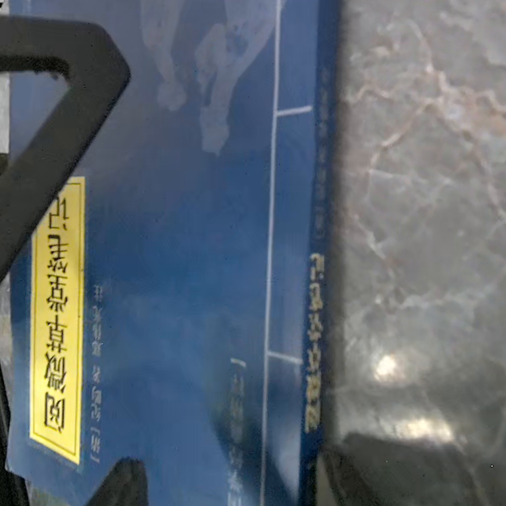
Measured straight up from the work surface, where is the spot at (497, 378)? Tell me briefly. It's 0 mm up.
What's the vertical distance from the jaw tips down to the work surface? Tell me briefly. The drop is 17 mm.
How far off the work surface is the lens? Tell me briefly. The camera is at 86 mm.
